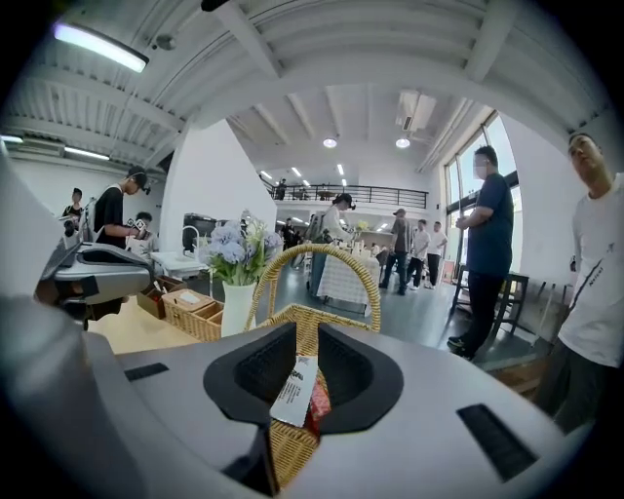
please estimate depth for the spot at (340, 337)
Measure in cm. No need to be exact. about 8 centimetres
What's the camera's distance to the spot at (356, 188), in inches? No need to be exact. about 205 inches
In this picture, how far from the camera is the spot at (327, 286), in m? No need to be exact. about 1.76 metres
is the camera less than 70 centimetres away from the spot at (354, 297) no
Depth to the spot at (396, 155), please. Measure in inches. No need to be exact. about 170 inches
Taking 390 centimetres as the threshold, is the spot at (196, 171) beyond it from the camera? no
